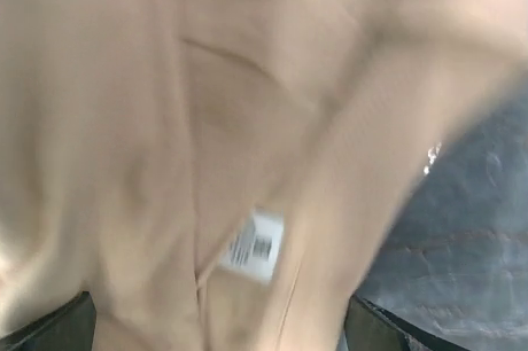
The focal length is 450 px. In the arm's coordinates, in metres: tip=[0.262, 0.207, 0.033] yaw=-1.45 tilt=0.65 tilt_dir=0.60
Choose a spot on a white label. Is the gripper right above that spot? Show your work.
White label: pixel (253, 254)
Going straight down, the gripper lands at: (235, 286)
Error right in the image ~ 0.006 m
Error up in the image ~ 0.012 m
Image right, in the arm's axes = (cos(yaw), sin(yaw)) = (cos(-1.45), sin(-1.45)) = (0.121, -0.993)
Image up, in the arm's axes = (-sin(yaw), cos(yaw)) = (0.993, 0.121)
Move = error right * image right + error up * image up = 0.006 * (0.121, -0.993) + 0.012 * (0.993, 0.121) = (0.013, -0.005) m
New position = tip + move = (0.262, 0.207) + (0.013, -0.005) = (0.275, 0.202) m
Length of the move = sqrt(0.013**2 + (-0.005)**2) = 0.014 m
Lined up (within 0.02 m)? 0.014 < 0.02, so yes
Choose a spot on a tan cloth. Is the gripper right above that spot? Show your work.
Tan cloth: pixel (79, 129)
Going straight down, the gripper lands at: (235, 286)
Error right in the image ~ -0.049 m
Error up in the image ~ 0.056 m
Image right, in the arm's axes = (cos(yaw), sin(yaw)) = (cos(-1.45), sin(-1.45)) = (0.121, -0.993)
Image up, in the arm's axes = (-sin(yaw), cos(yaw)) = (0.993, 0.121)
Move = error right * image right + error up * image up = -0.049 * (0.121, -0.993) + 0.056 * (0.993, 0.121) = (0.050, 0.055) m
New position = tip + move = (0.262, 0.207) + (0.050, 0.055) = (0.312, 0.262) m
Length of the move = sqrt(0.050**2 + 0.055**2) = 0.074 m
Lined up (within 0.02 m)? 0.074 >= 0.02, so no
